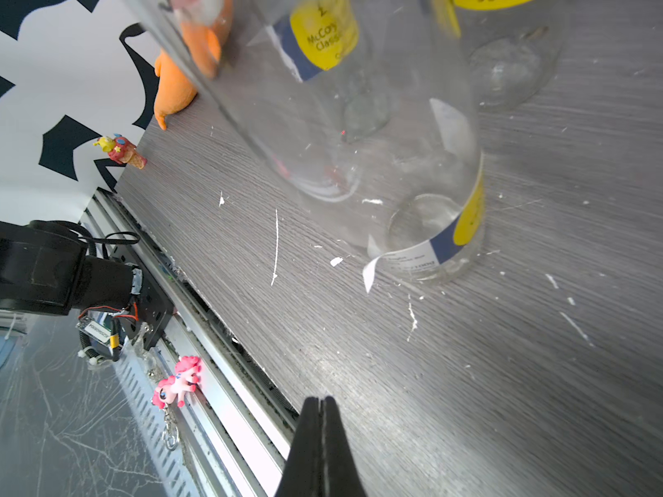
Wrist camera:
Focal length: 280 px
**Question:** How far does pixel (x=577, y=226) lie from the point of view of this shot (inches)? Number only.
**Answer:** 7

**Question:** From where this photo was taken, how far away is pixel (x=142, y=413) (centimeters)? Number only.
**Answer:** 31

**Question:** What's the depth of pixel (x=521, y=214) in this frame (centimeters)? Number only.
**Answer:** 19

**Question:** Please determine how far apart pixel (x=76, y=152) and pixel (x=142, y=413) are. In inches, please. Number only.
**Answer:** 19

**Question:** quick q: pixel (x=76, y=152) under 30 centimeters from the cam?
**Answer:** No.

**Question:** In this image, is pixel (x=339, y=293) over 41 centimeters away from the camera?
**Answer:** No.

